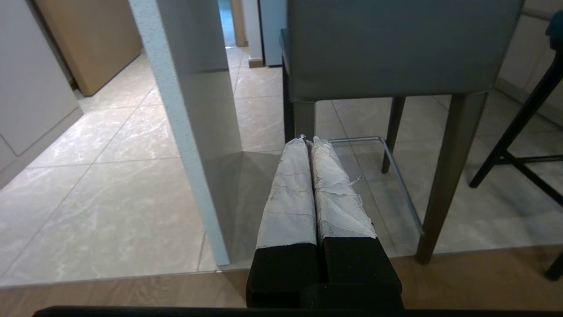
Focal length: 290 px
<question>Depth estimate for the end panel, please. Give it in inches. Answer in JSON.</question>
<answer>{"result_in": 22.9}</answer>
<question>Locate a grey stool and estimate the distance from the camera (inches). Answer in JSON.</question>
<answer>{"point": [395, 49], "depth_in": 19.3}</answer>
